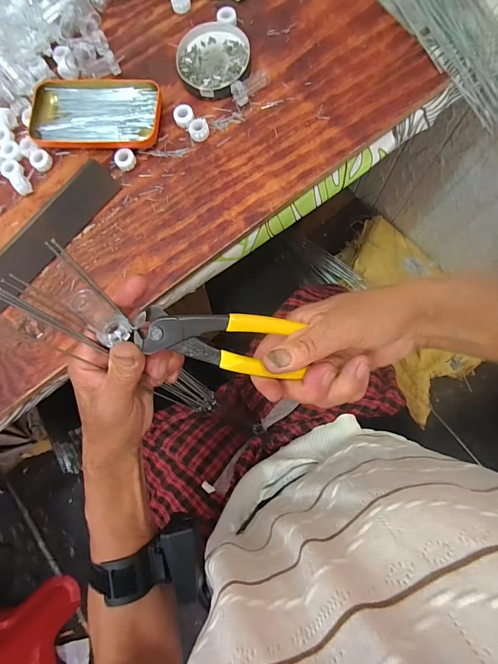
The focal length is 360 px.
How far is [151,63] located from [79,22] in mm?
93

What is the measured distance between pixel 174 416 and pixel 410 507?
0.349m

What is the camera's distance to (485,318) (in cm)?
26.2

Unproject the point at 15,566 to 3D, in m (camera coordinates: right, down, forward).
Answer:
(-0.727, 0.733, 1.120)

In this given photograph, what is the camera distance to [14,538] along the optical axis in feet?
3.647

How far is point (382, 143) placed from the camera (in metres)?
0.410

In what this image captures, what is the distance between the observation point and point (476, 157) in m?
0.674

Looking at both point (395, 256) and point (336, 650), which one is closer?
point (336, 650)

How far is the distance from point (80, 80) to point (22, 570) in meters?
1.357

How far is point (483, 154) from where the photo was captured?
2.161 ft

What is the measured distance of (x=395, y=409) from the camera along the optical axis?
1.593ft

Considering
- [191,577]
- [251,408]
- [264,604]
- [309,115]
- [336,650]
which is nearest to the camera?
[336,650]

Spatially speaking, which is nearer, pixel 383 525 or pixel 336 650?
pixel 336 650

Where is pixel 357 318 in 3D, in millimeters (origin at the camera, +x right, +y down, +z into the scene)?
(72, -9, 239)

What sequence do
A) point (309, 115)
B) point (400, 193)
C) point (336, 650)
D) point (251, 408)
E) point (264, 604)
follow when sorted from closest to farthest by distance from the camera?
point (336, 650) → point (264, 604) → point (309, 115) → point (251, 408) → point (400, 193)

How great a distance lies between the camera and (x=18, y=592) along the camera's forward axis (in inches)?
44.00

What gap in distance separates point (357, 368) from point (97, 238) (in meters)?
0.313

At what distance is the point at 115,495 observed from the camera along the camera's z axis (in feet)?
1.010

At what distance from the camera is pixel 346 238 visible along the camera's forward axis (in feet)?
3.733

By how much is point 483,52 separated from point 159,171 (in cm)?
37.7

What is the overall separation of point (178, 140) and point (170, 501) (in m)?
0.444

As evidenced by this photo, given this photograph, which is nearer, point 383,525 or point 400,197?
point 383,525

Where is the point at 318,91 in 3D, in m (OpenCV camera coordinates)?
(0.076, -0.266, 0.397)
